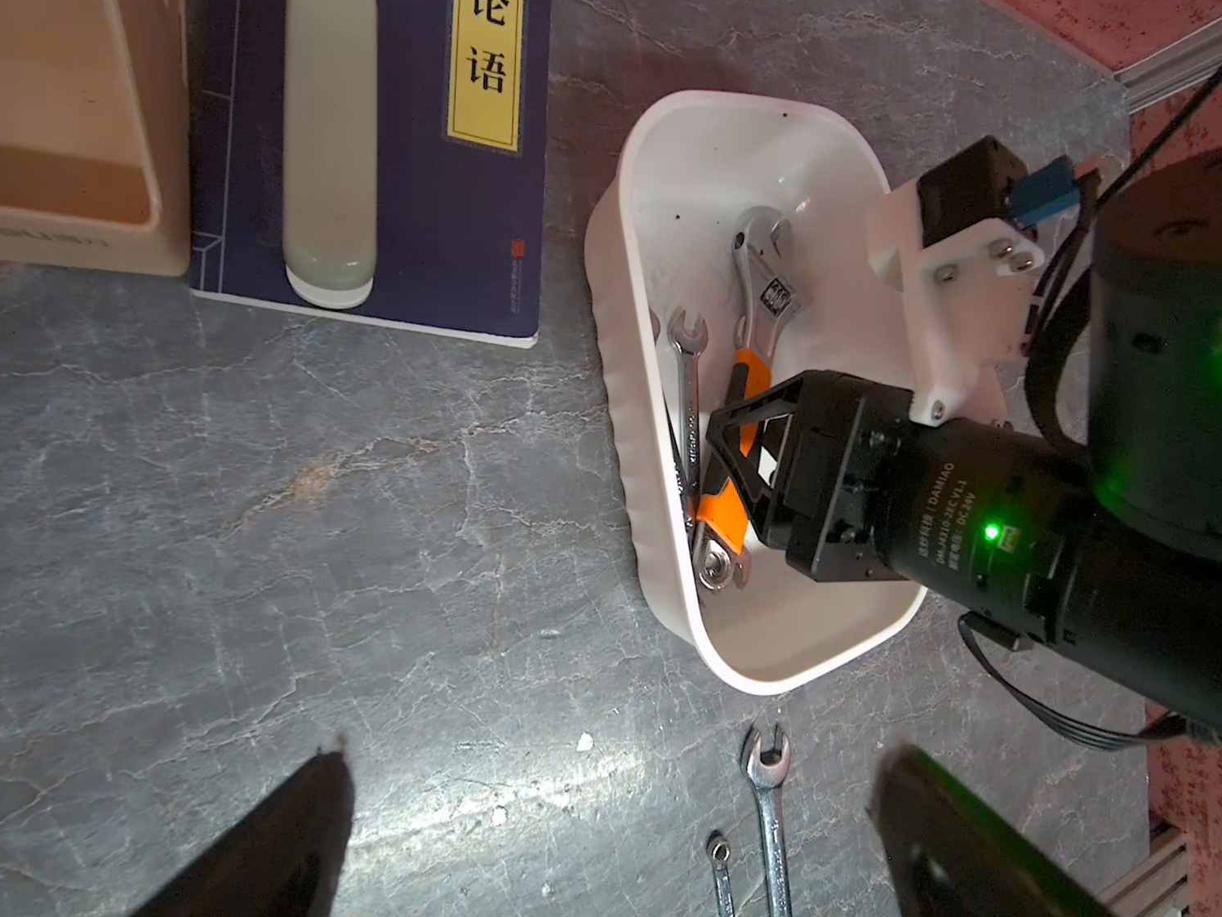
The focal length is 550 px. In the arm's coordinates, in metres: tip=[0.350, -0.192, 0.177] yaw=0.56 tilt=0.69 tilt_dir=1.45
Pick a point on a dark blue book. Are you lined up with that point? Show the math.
Dark blue book: pixel (460, 31)
Spot straight below the gripper: (441, 606)
Offset right in the picture ~ 0.004 m
Offset up in the picture ~ 0.236 m
Picture right, in the arm's axes = (cos(yaw), sin(yaw)) = (cos(0.56), sin(0.56)) = (0.847, 0.531)
Picture up, in the arm's axes = (-sin(yaw), cos(yaw)) = (-0.531, 0.847)
Move = offset right * picture right + offset up * picture up = 0.004 * (0.847, 0.531) + 0.236 * (-0.531, 0.847) = (-0.122, 0.202) m
Goal = tip + move = (0.350, -0.192) + (-0.122, 0.202) = (0.228, 0.010) m
Length of the move = sqrt((-0.122)**2 + 0.202**2) = 0.236 m
Lined up (within 0.02 m)? 0.236 >= 0.02, so no
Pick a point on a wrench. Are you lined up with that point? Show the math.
Wrench: pixel (765, 766)
Spot straight below the gripper: (441, 606)
Offset right in the picture ~ 0.183 m
Offset up in the picture ~ -0.103 m
Picture right, in the arm's axes = (cos(yaw), sin(yaw)) = (cos(0.56), sin(0.56)) = (0.847, 0.531)
Picture up, in the arm's axes = (-sin(yaw), cos(yaw)) = (-0.531, 0.847)
Move = offset right * picture right + offset up * picture up = 0.183 * (0.847, 0.531) + (-0.103) * (-0.531, 0.847) = (0.210, 0.010) m
Goal = tip + move = (0.350, -0.192) + (0.210, 0.010) = (0.560, -0.182) m
Length of the move = sqrt(0.210**2 + 0.010**2) = 0.210 m
Lined up (within 0.02 m)? 0.210 >= 0.02, so no
